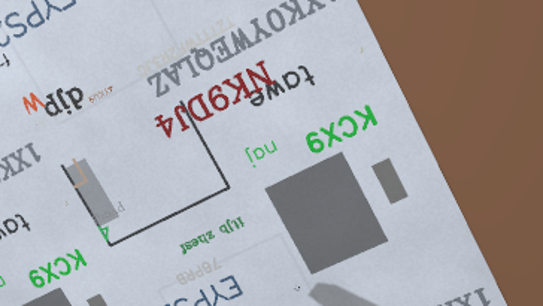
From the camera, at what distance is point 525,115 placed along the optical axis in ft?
0.449

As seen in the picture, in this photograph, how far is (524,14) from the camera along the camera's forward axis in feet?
0.429

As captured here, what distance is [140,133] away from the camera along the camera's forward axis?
5.66 inches

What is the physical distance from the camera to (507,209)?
0.470ft

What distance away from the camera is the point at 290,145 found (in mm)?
142

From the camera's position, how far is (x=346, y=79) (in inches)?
5.39
